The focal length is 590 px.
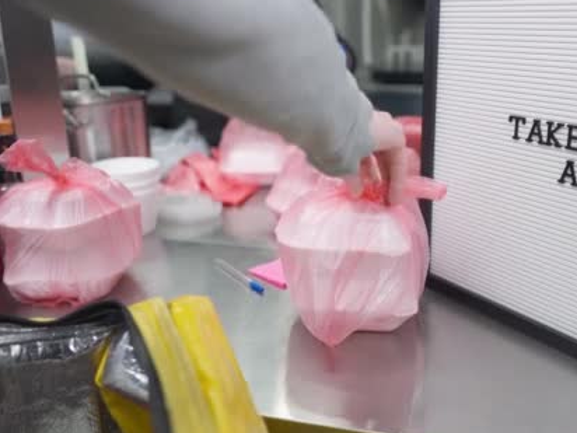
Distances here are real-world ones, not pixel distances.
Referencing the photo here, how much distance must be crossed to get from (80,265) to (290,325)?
0.32 metres

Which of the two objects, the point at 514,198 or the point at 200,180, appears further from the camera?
the point at 200,180

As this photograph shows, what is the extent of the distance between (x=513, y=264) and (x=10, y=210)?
2.32 feet

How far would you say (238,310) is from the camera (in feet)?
2.82

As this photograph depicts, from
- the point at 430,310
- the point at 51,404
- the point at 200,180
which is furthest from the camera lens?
the point at 200,180

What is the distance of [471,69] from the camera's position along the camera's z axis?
2.49 ft

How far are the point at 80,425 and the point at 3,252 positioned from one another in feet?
1.33

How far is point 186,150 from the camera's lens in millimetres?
1536

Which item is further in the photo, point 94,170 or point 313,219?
point 94,170

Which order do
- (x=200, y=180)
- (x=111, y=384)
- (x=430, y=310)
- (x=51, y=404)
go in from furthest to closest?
(x=200, y=180) > (x=430, y=310) > (x=51, y=404) > (x=111, y=384)

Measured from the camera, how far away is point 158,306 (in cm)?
57

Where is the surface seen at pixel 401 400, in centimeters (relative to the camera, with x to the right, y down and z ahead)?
(13, 21, 66)

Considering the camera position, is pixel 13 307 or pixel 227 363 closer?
pixel 227 363

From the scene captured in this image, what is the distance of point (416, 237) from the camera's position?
2.44 ft

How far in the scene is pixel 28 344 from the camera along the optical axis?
643 mm

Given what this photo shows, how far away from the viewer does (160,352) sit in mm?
530

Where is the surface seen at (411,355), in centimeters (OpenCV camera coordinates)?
(16, 18, 74)

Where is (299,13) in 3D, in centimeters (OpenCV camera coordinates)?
(1, -16, 47)

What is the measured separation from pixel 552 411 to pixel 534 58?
1.33 feet

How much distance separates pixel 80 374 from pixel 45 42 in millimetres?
648

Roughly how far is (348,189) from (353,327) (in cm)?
18

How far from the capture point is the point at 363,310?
745 mm

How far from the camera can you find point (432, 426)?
61 cm
